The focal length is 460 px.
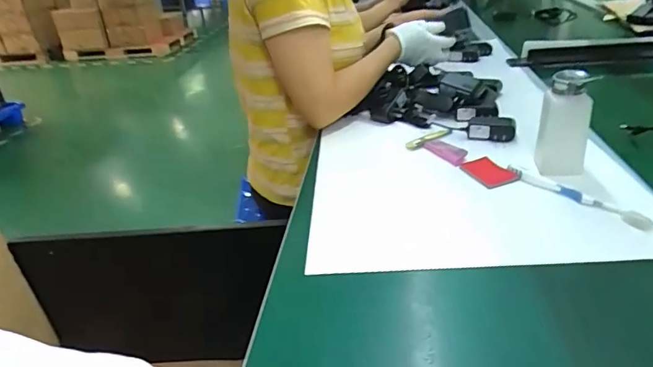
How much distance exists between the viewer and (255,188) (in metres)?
0.943

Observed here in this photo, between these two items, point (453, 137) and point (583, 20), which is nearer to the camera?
point (453, 137)

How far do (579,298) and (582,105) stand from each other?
25.4 centimetres

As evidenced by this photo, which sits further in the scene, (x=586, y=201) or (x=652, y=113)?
(x=652, y=113)

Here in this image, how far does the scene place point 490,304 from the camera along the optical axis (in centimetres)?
49.9

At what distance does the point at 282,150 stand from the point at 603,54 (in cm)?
79.9

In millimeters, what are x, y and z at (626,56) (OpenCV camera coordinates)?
(698, -295, 1078)

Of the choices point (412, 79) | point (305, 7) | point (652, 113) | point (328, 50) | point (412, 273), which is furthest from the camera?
point (652, 113)

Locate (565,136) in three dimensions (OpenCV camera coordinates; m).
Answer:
(0.317, -0.063, 0.613)

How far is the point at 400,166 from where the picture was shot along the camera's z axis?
0.908 metres

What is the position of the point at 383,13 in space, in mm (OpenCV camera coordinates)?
(177, -532, 1445)

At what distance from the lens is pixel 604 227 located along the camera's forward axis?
0.551 m

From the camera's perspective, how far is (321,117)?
0.938 metres

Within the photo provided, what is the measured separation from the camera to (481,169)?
656 mm

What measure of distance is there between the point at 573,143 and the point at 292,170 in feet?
1.548

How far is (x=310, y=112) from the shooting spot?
928 mm

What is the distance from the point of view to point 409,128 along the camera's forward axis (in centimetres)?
81.8

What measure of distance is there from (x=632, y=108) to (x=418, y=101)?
70.8 centimetres

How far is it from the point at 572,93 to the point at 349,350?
1.417ft

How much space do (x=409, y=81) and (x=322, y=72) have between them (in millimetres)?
193

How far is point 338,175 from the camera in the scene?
93.2 centimetres

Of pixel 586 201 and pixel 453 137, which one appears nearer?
pixel 586 201

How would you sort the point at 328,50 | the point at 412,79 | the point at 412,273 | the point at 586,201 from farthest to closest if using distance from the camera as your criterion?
the point at 412,79, the point at 328,50, the point at 586,201, the point at 412,273
